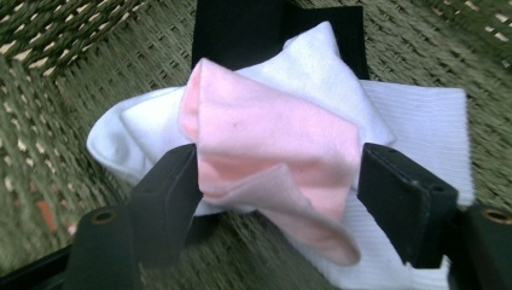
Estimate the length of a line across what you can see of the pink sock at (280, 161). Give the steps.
True size ≈ 9.1 cm
Edge pixels: (180, 114), (347, 194)
Size in pixels = √((347 − 180)² + (194 − 114)²) = 185 px
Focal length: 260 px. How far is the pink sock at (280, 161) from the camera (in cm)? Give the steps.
Distance = focal length × true size / size in pixels = 260 × 9.1 / 185 = 12.8 cm
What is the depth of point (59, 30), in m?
0.18
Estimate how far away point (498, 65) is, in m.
0.16
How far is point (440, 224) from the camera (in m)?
0.07
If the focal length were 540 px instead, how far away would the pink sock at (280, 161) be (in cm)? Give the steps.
Distance = focal length × true size / size in pixels = 540 × 9.1 / 185 = 26.6 cm
